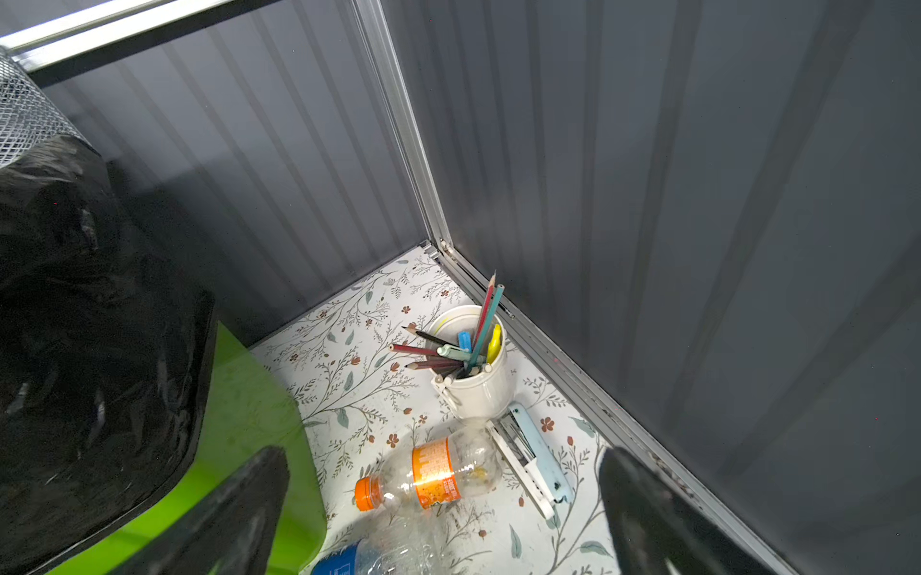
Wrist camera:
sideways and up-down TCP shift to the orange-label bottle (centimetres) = 1 left; 23 down
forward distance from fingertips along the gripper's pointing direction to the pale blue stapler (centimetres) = 16
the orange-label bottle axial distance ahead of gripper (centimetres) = 15
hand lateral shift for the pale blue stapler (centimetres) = 10 right
